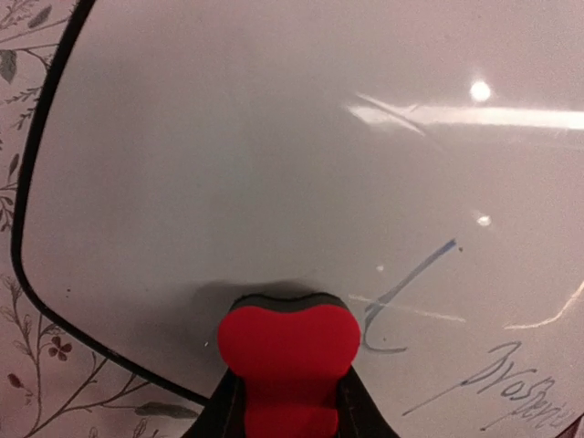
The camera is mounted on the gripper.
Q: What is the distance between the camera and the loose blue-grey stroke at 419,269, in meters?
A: 0.096 meters.
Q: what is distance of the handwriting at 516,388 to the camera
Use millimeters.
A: 121 millimeters.
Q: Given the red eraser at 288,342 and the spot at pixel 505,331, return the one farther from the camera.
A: The spot at pixel 505,331.
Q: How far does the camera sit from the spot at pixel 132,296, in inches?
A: 4.1 inches.
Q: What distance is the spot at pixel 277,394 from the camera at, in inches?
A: 3.0 inches.
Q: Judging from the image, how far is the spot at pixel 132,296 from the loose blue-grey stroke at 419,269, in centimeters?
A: 10.3 centimeters.
